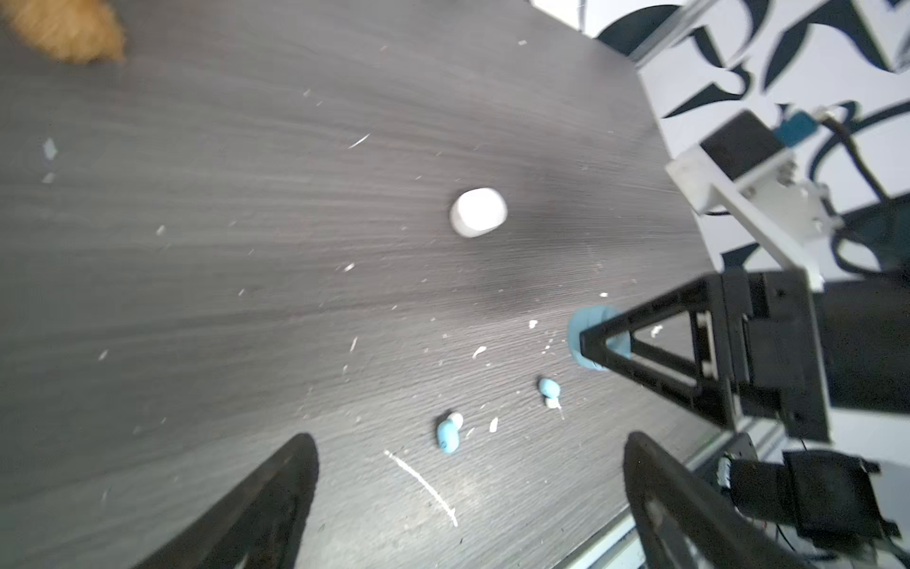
Does reaching the white charging case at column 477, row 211 mean moving the hand left or right?
Answer:
Right, no doubt.
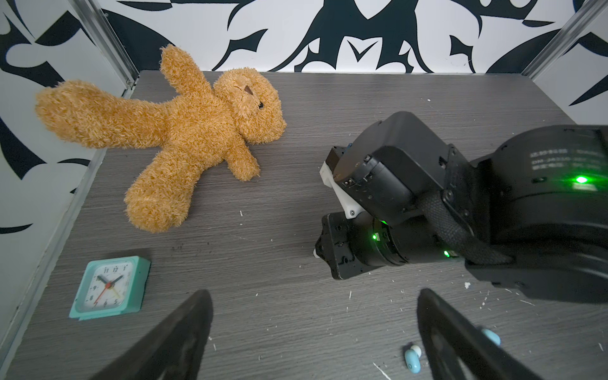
Does reaching the teal alarm clock at column 110, row 287 mean moving the hand left or right?
Answer:
Left, no doubt.
